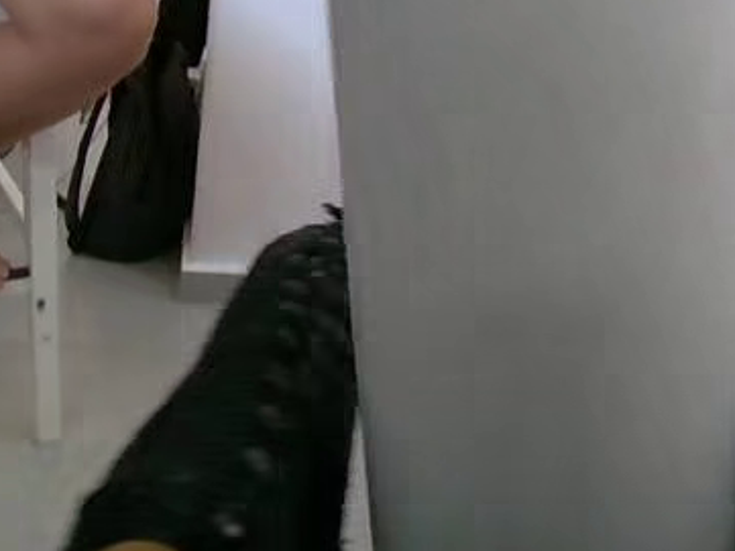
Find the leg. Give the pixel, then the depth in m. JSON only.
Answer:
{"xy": [546, 192], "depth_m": 0.057}

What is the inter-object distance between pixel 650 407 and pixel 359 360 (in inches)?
0.95

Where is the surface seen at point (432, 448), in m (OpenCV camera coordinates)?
(0.005, 0.014, 0.067)

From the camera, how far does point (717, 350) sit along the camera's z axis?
0.064 metres

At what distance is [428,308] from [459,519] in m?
0.019

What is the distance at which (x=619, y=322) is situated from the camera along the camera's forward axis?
0.060 m

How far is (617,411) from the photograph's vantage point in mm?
62

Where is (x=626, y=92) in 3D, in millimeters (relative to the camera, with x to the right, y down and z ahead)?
(18, -13, 55)

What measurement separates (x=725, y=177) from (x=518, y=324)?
20 mm

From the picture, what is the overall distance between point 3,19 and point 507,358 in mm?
951

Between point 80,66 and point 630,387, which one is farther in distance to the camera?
point 80,66

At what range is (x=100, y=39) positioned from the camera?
2.827ft

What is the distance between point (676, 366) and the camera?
0.062m

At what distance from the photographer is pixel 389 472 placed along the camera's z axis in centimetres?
7.1

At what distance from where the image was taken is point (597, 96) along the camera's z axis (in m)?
0.055

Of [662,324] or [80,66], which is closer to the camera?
[662,324]

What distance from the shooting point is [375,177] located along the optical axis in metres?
0.063

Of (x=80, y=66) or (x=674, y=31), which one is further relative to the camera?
(x=80, y=66)

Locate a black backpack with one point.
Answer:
(151, 151)
